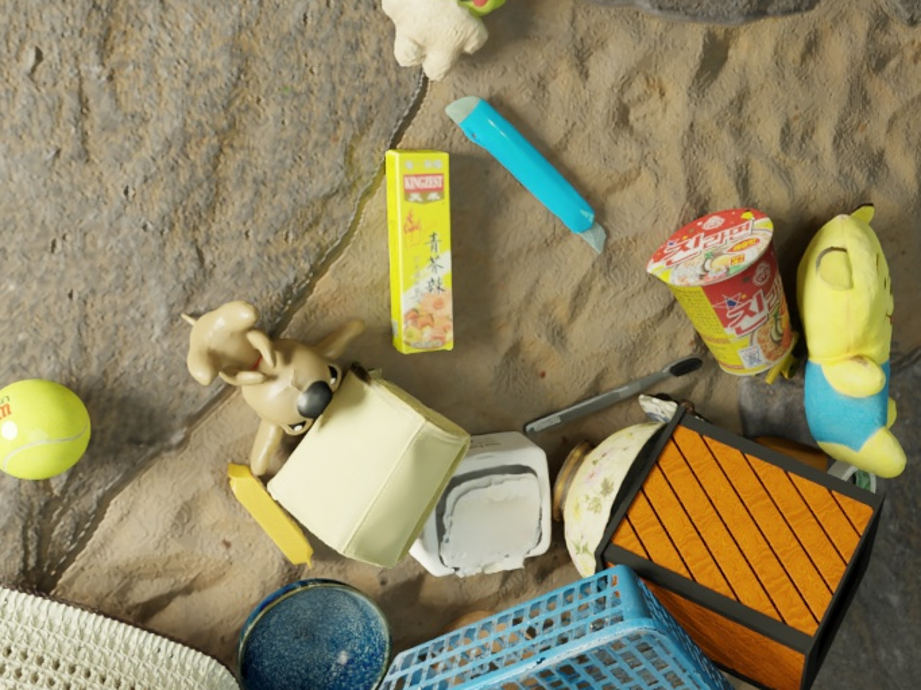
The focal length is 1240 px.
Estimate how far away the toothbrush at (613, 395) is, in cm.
102.8
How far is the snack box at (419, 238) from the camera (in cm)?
91.4
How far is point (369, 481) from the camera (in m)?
0.85
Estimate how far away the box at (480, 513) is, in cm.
95.3
